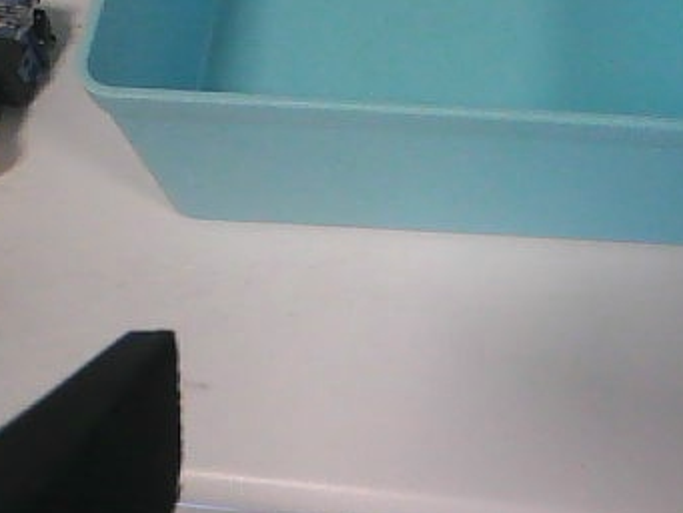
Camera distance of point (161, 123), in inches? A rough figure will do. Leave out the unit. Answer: 13
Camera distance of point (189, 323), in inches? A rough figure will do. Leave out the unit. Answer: 15
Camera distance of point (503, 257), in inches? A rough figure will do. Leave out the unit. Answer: 16
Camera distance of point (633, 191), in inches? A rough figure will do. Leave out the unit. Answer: 14
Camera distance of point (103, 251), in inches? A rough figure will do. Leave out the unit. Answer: 16
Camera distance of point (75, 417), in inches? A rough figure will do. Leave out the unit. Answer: 4
